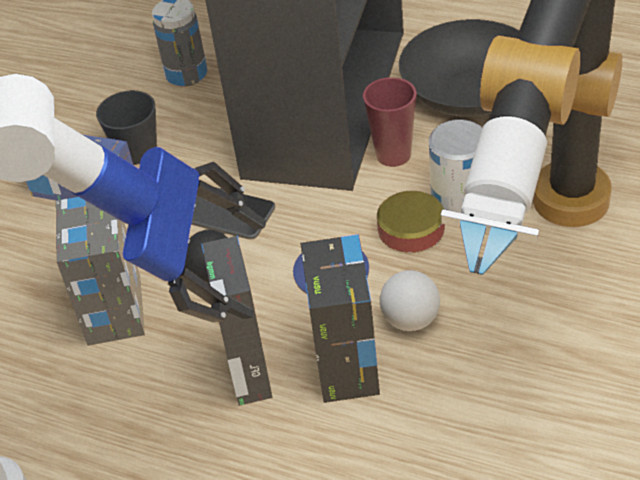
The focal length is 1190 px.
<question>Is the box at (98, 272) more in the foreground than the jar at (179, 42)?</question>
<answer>yes</answer>
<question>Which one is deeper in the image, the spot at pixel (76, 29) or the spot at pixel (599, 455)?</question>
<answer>the spot at pixel (76, 29)</answer>
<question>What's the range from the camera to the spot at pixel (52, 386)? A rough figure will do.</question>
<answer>1.4 metres</answer>
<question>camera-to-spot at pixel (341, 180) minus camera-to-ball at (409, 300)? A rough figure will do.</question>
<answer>0.2 metres</answer>
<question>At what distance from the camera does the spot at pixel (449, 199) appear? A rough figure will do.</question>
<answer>1.5 metres</answer>
